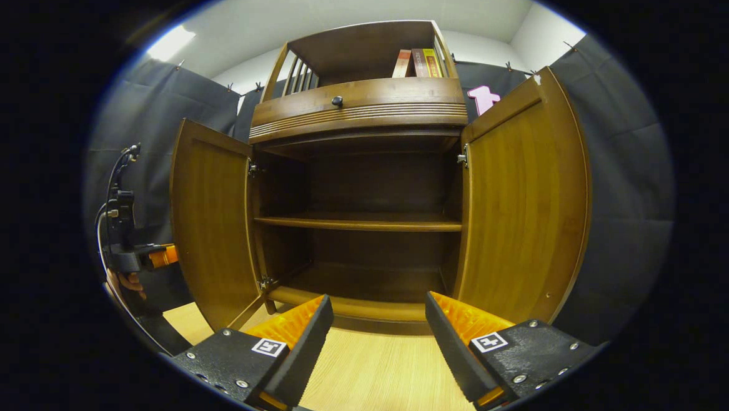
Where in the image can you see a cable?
[114,171]

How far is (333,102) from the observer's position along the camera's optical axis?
41.6 centimetres

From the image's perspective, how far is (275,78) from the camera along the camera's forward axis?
54.5 centimetres

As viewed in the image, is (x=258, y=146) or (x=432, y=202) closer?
(x=258, y=146)

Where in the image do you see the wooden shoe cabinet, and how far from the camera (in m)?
(357, 107), 0.426 m

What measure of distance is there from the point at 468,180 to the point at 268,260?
0.638 meters

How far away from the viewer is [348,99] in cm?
43.2

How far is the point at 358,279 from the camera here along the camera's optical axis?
734mm

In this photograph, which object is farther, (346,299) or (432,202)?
(432,202)

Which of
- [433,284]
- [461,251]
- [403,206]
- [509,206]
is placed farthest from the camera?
[403,206]

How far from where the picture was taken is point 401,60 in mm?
546

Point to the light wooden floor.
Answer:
(375,366)

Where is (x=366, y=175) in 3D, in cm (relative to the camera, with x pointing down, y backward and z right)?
(-14.3, -83.1, 0.8)

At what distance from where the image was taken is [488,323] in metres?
0.078

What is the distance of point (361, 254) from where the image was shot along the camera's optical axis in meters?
0.864

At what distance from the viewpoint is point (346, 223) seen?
463mm

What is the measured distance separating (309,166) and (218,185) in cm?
51.0

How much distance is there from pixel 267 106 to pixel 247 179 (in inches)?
10.17

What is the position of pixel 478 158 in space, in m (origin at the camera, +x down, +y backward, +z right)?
(-0.097, -0.314, 0.208)

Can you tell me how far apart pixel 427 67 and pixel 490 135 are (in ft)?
1.644
